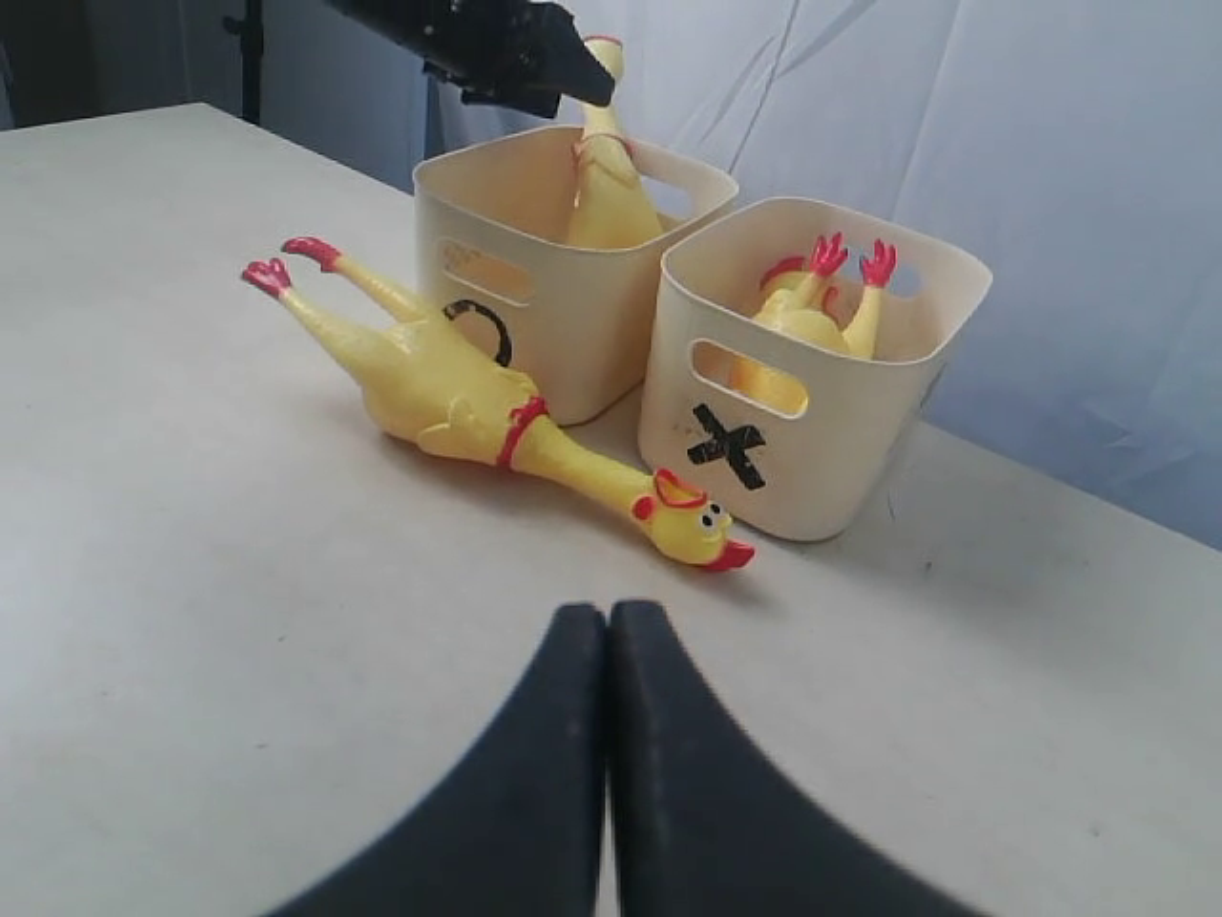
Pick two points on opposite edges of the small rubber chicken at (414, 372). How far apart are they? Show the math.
Actual size ≈ 34.4 cm
Edge pixels: (255, 262), (695, 566)
Size in pixels = √((695 − 255)² + (566 − 262)²) = 535 px
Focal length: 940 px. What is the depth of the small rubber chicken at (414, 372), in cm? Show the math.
Distance = focal length × actual size / size in pixels = 940 × 34.4 / 535 = 60.4 cm
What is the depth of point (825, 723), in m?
0.482
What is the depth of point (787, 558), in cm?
58.7
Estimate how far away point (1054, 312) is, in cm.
80.0
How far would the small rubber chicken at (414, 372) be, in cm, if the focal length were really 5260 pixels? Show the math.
Distance = focal length × actual size / size in pixels = 5260 × 34.4 / 535 = 338.2 cm
